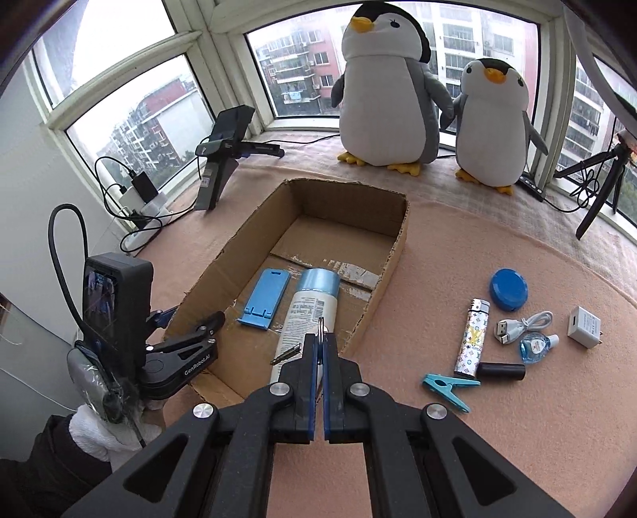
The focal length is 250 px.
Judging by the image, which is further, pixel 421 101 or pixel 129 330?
pixel 421 101

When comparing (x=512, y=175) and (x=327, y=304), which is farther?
(x=512, y=175)

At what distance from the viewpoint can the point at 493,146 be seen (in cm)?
25.5

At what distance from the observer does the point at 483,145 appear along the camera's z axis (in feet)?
0.872

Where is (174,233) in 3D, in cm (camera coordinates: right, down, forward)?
(-28.8, -8.4, 41.9)

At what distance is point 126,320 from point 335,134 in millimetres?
541

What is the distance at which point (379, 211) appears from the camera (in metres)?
0.274

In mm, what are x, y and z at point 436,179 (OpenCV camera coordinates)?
(190, -157, 348)

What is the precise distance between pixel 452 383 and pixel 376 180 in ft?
1.033

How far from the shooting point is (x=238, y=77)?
0.452 m

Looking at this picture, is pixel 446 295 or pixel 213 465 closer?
pixel 213 465

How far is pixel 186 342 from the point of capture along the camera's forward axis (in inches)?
7.83

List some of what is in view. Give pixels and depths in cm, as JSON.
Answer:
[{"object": "box", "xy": [391, 254], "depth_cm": 20.2}, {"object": "key", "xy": [288, 353], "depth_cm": 20.4}]

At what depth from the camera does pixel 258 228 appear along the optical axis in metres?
0.292

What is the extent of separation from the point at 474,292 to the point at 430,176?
0.727 ft

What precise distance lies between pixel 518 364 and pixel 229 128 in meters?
0.558

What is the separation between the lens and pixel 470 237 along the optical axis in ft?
0.887

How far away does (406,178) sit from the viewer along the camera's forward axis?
36.1cm
